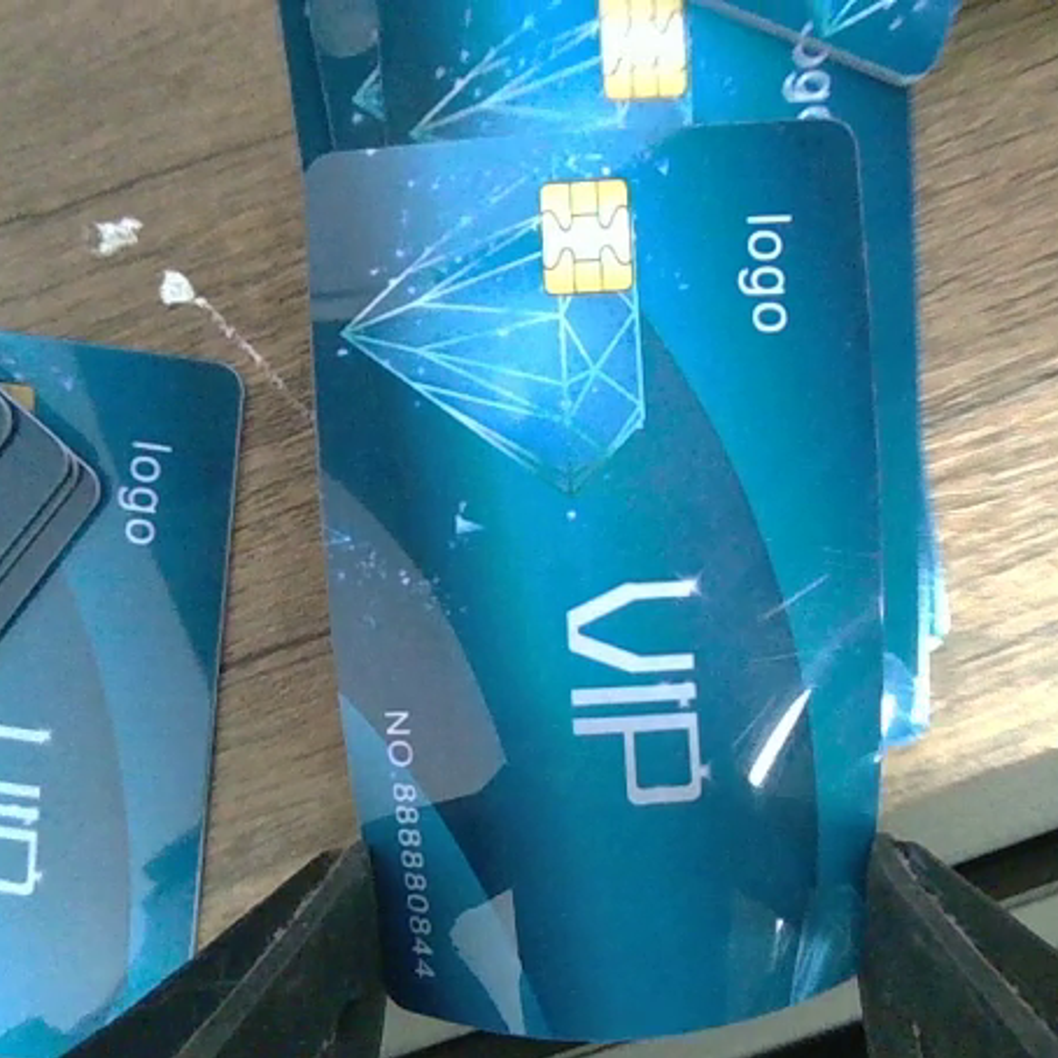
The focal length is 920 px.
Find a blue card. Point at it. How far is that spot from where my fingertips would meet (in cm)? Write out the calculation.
Where the fingertips would meet: pixel (623, 900), depth ≈ 9.5 cm
Blue card: pixel (36, 837), depth ≈ 10.5 cm
Forward = object depth - fingertip depth = 10.5 - 9.5 = 1.0 cm
Right of the fingertips ≈ -6.8 cm
Down from the fingertips ≈ -0.3 cm
Total distance = √(forward² + right² + down²) = √(1.0² + (-6.8)² + (-0.3)²) = 6.9 cm
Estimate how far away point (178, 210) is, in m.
0.097
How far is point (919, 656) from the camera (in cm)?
10.0
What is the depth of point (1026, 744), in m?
0.105
